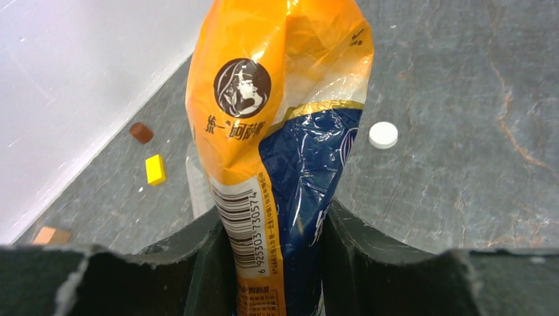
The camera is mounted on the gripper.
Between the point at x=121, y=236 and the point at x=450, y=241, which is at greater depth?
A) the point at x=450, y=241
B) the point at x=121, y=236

B

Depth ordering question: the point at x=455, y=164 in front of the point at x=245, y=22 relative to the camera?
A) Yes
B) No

B

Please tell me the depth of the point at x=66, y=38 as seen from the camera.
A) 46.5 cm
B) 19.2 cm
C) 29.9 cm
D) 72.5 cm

A

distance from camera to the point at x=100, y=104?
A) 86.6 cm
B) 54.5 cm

B

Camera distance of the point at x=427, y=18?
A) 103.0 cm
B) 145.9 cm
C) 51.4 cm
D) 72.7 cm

C

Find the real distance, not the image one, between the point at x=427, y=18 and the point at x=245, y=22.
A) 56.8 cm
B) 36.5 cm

A

